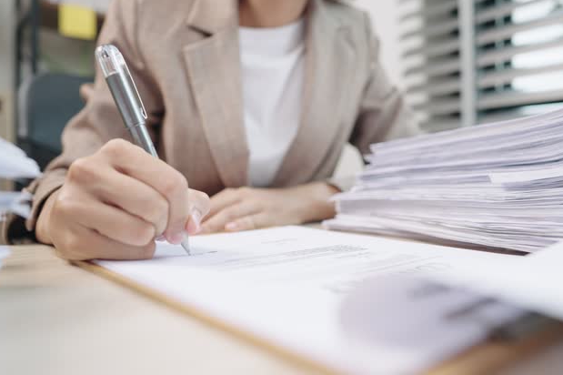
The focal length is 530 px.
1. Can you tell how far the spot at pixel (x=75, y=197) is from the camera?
Around 313mm.
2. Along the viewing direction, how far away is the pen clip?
Around 356mm.
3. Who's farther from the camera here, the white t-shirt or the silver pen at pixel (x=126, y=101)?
The white t-shirt.
